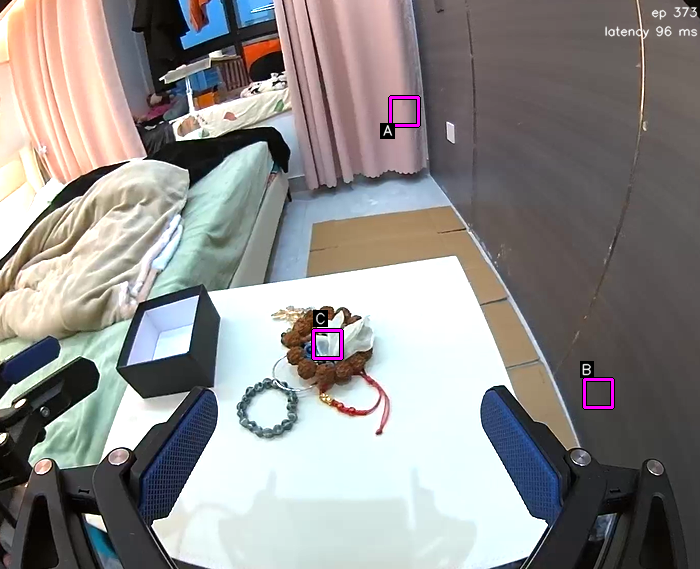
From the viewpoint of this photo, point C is 294 mm away.
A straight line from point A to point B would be 1493 mm long.
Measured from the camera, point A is 1439 mm away.
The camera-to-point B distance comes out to 480 mm.
